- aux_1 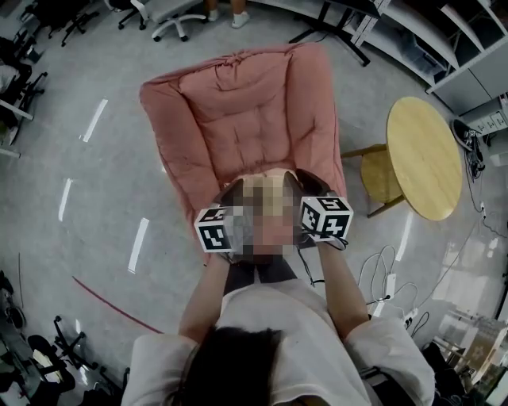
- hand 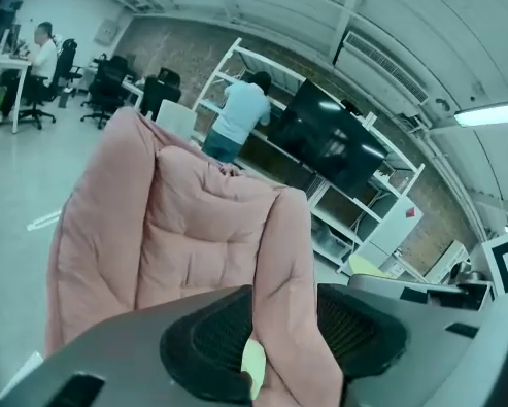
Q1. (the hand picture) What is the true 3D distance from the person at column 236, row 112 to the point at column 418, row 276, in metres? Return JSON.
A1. {"value_m": 4.26}

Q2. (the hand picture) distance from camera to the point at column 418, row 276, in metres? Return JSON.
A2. {"value_m": 1.89}

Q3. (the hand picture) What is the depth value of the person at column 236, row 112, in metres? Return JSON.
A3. {"value_m": 1.41}

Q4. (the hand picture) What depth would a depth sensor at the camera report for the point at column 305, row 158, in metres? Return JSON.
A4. {"value_m": 1.52}

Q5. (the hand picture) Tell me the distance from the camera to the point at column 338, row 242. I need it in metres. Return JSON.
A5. {"value_m": 1.80}

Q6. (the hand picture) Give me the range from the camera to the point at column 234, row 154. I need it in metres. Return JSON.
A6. {"value_m": 1.64}

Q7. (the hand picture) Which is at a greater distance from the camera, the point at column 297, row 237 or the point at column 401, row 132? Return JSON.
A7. {"value": "point at column 401, row 132"}

